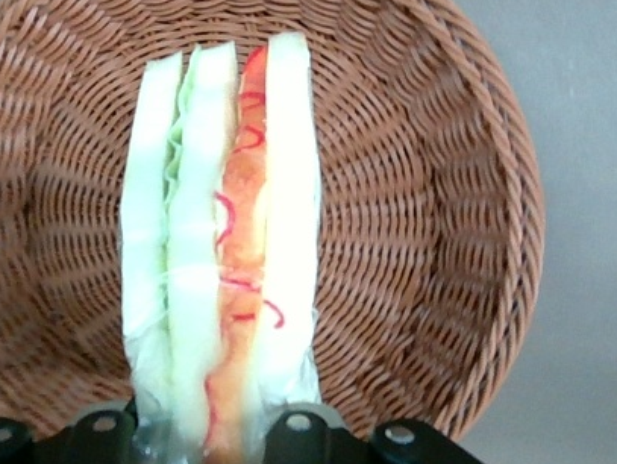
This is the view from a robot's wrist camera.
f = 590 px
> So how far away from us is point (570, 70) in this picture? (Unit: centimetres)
Roughly 31.0 cm from the viewpoint.
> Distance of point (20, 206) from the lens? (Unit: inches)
About 12.0 in.
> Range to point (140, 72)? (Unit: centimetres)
Roughly 28.7 cm from the viewpoint.
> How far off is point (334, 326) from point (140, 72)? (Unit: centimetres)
16.7 cm or so.
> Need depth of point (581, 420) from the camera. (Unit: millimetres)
It's roughly 348 mm from the lens.
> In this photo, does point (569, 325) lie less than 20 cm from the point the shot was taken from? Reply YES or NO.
NO
